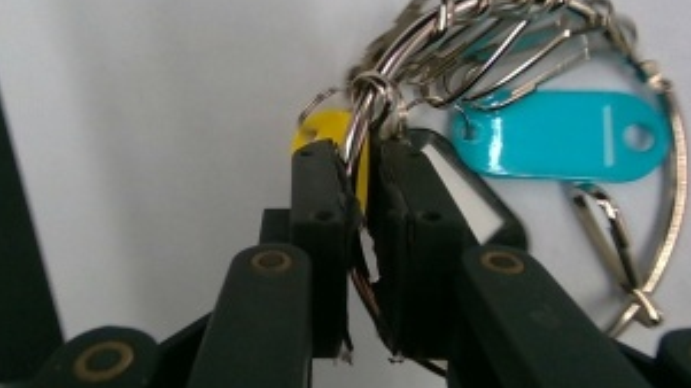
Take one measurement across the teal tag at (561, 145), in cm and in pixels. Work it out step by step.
Real span ≈ 2.0 cm
Opposite edges: (561, 92), (561, 177)
Apparent span = 177 − 92 = 85 px
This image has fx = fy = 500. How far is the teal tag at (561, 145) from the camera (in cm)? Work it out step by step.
Distance from the camera = focal length × real span ÷ apparent span = 500 × 2.0 ÷ 85 = 11.8 cm
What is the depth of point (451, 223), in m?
0.078
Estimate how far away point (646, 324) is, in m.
0.125
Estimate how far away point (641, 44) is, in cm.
11.8
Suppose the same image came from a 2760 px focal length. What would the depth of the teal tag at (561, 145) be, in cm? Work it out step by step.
Distance from the camera = focal length × real span ÷ apparent span = 2760 × 2.0 ÷ 85 = 64.9 cm
